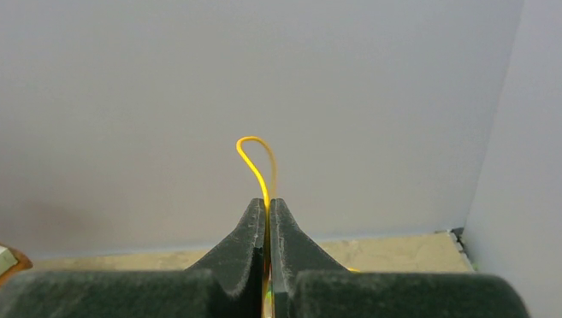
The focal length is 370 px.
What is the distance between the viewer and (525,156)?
0.588 metres

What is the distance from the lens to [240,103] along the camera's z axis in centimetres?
63.9

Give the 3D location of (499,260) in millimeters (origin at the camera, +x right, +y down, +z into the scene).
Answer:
(399, 185, 678)

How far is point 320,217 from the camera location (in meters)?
0.785

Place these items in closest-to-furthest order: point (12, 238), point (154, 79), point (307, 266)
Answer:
point (307, 266), point (154, 79), point (12, 238)

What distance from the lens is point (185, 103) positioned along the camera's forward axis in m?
0.638

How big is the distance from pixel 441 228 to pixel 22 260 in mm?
811

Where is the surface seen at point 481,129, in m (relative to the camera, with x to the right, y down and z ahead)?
(0.362, -0.053, 0.681)

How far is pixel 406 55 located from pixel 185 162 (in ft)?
1.418

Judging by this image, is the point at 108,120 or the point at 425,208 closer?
the point at 108,120

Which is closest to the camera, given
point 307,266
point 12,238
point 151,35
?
point 307,266

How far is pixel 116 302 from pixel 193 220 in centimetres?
77.7

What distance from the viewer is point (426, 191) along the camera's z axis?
29.66 inches

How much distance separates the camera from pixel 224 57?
1.956 feet

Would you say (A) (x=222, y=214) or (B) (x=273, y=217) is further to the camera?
(A) (x=222, y=214)

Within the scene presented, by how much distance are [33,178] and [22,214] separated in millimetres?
111

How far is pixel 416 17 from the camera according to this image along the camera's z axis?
0.573 metres

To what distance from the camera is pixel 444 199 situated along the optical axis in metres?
0.768

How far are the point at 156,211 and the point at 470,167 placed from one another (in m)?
0.633

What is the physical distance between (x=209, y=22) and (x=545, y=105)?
50.4 cm

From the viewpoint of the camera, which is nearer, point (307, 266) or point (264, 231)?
point (307, 266)

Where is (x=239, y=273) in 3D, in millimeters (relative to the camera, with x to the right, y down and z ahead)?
(-8, 23, 75)

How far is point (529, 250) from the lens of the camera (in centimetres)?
59.1
